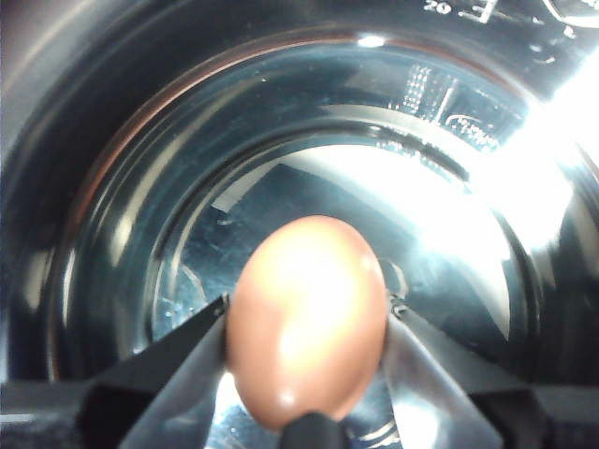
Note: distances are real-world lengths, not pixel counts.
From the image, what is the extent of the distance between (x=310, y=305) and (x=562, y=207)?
0.304ft

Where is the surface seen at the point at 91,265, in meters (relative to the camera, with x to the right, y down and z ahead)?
(-0.068, 0.013, 0.134)

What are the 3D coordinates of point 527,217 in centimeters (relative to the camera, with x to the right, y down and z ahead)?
(7.7, -0.2, 14.9)

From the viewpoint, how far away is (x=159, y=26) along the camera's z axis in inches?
4.22

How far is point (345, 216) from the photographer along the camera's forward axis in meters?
0.17

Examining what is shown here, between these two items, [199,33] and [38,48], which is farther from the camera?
[199,33]

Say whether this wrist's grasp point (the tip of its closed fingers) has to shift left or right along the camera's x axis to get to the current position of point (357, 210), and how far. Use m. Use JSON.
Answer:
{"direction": "right", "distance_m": 0.020}

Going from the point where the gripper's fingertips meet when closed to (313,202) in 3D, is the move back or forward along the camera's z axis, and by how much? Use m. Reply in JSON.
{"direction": "forward", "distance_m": 0.034}

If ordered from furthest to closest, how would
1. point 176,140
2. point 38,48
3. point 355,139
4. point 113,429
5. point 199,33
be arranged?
point 355,139 > point 176,140 > point 199,33 > point 38,48 > point 113,429

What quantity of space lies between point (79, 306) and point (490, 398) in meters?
0.12

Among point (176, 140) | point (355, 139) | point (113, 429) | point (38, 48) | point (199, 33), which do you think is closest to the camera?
point (113, 429)

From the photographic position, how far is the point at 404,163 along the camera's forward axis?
165 millimetres

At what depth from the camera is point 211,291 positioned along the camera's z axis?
0.16m

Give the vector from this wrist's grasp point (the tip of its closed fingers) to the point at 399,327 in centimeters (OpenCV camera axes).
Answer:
(2.4, 0.1, -2.5)

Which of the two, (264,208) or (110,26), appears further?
(264,208)

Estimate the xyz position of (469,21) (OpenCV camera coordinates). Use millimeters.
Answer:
(41, -51, 106)

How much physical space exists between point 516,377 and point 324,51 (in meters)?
0.10

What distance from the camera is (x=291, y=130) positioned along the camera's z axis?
157 millimetres

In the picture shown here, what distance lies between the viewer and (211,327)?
0.349 ft

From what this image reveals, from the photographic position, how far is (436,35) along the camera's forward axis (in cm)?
11.6

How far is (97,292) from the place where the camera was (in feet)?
0.45

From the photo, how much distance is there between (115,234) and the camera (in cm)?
13.9

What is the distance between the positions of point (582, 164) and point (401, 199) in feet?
0.20

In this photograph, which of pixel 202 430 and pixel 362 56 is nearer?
pixel 202 430

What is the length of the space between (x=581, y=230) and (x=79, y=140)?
0.15 metres

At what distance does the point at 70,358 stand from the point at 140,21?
9.9 centimetres

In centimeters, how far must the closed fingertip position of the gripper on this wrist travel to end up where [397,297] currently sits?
3.9
